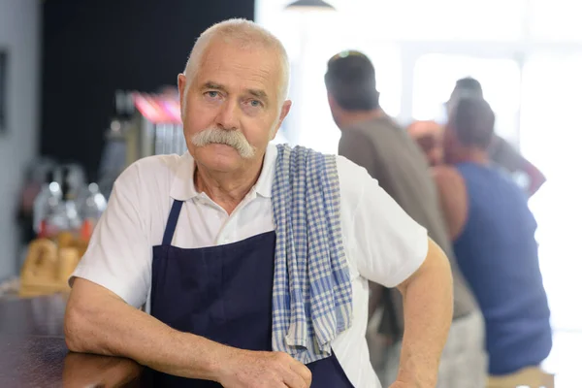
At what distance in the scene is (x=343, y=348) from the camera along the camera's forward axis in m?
1.76

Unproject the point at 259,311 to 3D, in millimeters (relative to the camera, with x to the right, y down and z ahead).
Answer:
(-63, 234, 1715)

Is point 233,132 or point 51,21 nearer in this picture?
point 233,132

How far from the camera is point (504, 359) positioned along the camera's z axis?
124 inches

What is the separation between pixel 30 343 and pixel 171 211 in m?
0.38

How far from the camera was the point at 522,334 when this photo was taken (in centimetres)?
316

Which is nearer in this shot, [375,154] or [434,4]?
[375,154]

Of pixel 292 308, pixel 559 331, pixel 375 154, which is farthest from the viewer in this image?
pixel 559 331

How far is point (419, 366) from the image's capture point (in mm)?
1753

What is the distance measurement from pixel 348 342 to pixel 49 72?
21.6 ft

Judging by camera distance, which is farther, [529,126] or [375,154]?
[529,126]

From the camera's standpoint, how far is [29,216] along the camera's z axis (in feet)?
24.3

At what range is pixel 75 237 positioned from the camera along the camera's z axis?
349 centimetres

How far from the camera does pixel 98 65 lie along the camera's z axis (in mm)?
7668

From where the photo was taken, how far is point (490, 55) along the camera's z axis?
7.82 meters

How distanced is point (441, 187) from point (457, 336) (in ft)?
1.81

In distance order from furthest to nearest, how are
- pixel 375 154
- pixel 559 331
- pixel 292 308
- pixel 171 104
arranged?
1. pixel 559 331
2. pixel 171 104
3. pixel 375 154
4. pixel 292 308

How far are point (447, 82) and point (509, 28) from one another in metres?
0.81

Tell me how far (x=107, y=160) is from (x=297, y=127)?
173 cm

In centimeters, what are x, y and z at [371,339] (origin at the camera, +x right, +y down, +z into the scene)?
(26, 48, 281)

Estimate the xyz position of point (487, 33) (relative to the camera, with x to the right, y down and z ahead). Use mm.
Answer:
(1794, -1466, 7887)

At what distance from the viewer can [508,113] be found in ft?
25.5

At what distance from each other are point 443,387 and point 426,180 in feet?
2.26
